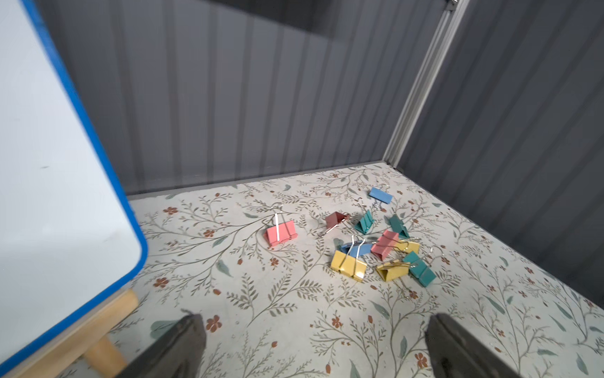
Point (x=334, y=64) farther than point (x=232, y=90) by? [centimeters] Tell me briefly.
by 8.6 cm
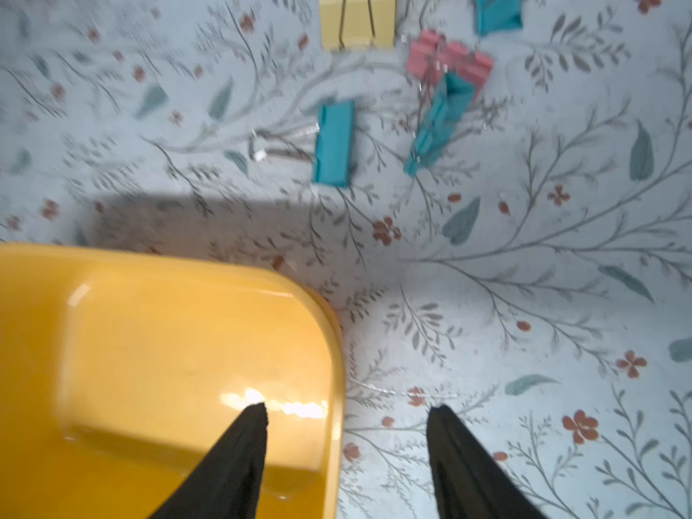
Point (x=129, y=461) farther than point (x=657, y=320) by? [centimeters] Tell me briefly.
by 4.1 cm
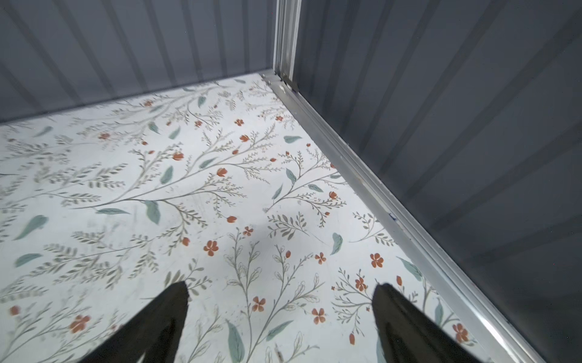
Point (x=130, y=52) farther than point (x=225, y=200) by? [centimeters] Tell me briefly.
by 8.7 cm
